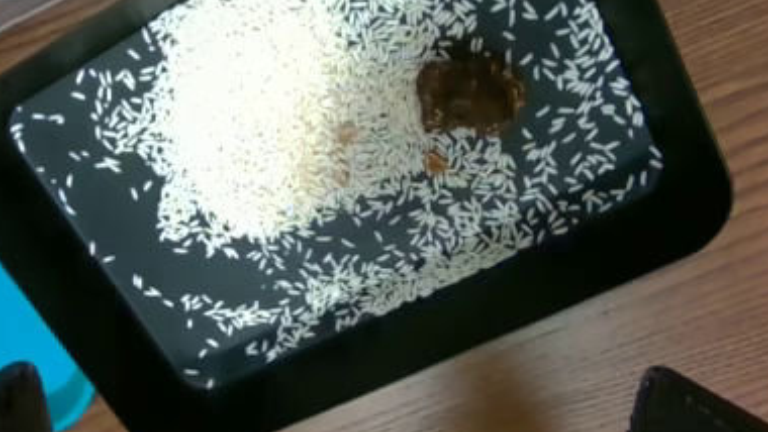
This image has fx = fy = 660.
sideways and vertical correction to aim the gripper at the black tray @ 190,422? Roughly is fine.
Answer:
left by 7 cm, down by 18 cm
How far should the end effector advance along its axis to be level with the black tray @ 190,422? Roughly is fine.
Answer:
16 cm
